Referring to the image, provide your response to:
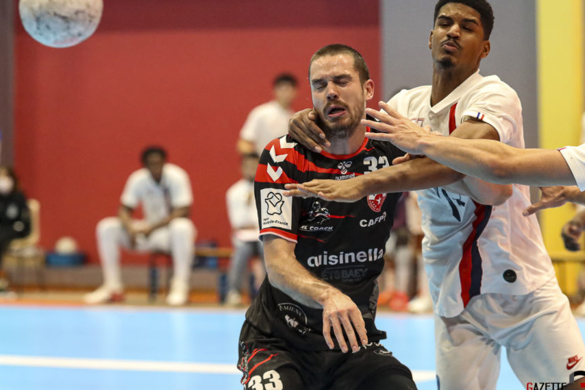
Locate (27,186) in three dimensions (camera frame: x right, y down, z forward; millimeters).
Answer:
(-4323, -134, 27516)

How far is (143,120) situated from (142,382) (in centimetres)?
1462

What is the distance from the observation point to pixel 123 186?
26.9 m

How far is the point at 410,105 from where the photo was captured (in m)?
7.63

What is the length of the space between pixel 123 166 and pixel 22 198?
3.72 meters

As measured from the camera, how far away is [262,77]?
25.8 metres

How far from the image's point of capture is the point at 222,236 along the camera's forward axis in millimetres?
26067

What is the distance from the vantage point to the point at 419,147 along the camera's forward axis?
6174mm

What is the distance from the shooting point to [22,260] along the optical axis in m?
24.4

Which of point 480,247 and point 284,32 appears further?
point 284,32

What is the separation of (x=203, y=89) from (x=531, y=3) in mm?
6388

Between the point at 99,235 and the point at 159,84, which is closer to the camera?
the point at 99,235

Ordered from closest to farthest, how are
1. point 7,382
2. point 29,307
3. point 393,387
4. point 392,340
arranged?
point 393,387 → point 7,382 → point 392,340 → point 29,307

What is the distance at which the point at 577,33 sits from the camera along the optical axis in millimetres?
21258

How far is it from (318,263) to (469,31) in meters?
1.17

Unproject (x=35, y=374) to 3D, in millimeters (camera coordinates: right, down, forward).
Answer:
(-1995, 1392, 13121)

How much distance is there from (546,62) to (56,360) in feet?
30.7

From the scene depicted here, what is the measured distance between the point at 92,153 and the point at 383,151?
66.2ft

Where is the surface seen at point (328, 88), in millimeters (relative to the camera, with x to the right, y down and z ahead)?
(148, -436, 6929)

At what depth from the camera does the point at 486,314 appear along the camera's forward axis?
723 centimetres

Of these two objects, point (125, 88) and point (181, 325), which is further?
point (125, 88)

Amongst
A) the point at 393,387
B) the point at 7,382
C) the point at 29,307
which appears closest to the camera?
the point at 393,387

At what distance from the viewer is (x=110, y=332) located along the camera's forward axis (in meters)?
16.9
